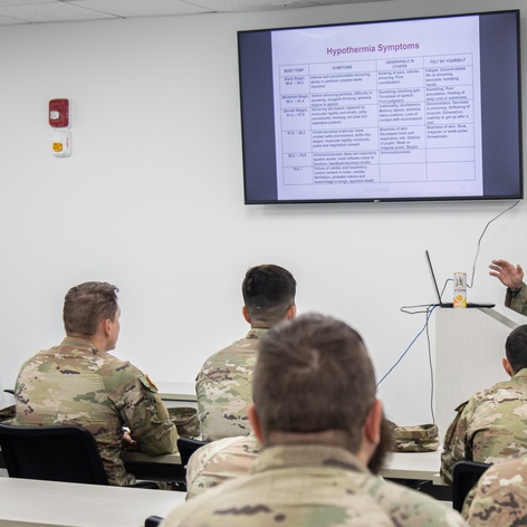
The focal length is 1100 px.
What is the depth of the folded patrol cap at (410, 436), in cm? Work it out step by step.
Edges: (391, 436), (439, 439)
Actual span: about 18.6 cm
Span in pixels = sqrt((439 - 391)^2 + (439 - 436)^2) = 48 px
Depth = focal length * actual span / span in pixels = 1100 * 18.6 / 48 = 426.2 cm
